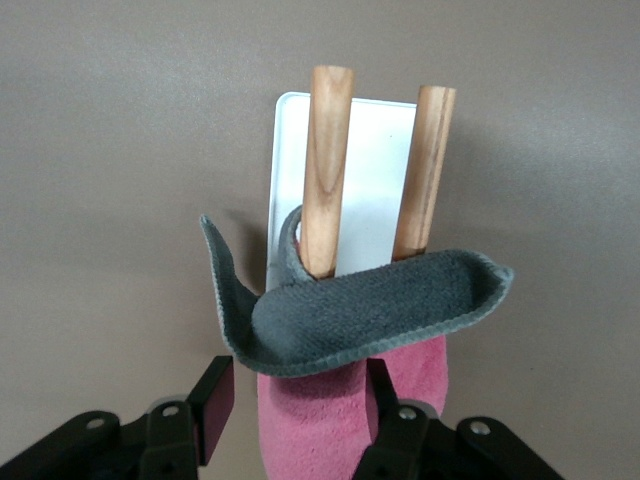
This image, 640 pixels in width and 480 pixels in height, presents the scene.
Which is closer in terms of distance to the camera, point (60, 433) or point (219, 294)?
point (60, 433)

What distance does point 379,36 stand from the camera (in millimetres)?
238

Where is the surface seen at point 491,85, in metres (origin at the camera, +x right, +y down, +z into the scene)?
(0.107, -0.101, 0.244)

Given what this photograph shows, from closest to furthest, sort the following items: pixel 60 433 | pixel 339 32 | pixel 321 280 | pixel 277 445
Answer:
pixel 60 433 < pixel 321 280 < pixel 277 445 < pixel 339 32

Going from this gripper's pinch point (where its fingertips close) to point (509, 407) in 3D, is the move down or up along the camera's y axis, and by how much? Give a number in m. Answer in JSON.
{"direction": "down", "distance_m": 0.071}

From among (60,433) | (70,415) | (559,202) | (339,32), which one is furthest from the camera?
(70,415)

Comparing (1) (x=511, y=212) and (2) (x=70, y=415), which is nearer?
(1) (x=511, y=212)

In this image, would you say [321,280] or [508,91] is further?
[508,91]

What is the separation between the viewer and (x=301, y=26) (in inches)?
9.32

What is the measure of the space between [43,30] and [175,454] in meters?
0.275

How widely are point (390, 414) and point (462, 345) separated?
0.672 ft

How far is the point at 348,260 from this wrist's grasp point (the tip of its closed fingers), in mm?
124

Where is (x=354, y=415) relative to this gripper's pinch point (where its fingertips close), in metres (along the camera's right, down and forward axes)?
(0.024, 0.011, 0.001)

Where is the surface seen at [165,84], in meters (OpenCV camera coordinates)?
(-0.102, -0.103, 0.248)

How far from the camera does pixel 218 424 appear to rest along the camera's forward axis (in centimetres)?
13.9

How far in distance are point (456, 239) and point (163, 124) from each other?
0.704 feet

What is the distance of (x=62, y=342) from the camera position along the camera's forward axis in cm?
30.4

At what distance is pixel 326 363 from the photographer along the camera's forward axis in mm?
136

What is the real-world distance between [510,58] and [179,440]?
26.7 cm

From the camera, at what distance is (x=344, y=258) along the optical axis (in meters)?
0.274

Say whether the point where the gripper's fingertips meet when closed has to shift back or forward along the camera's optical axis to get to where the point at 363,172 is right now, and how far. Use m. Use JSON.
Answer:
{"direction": "forward", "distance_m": 0.090}

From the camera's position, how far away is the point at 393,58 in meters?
0.241

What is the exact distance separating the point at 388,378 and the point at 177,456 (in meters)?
0.078

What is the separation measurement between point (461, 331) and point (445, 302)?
6.59 inches

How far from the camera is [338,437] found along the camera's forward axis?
0.167 meters

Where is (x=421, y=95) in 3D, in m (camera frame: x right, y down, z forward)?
(0.039, -0.060, 0.155)

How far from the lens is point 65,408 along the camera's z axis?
1.056 ft
